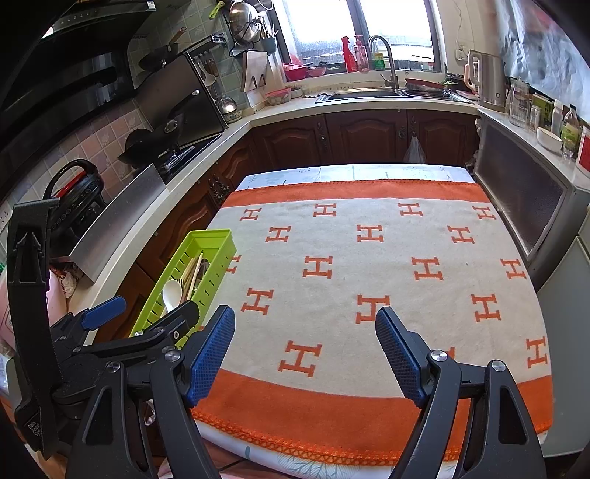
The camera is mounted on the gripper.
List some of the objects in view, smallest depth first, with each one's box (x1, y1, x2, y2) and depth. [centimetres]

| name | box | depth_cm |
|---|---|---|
| orange and white tablecloth | [193, 179, 552, 478] | 24.2 |
| green plastic basket | [130, 230, 236, 347] | 45.3 |
| black wok | [118, 113, 184, 169] | 59.4 |
| cutting board | [241, 51, 268, 92] | 87.1 |
| metal faucet | [367, 35, 399, 91] | 96.4 |

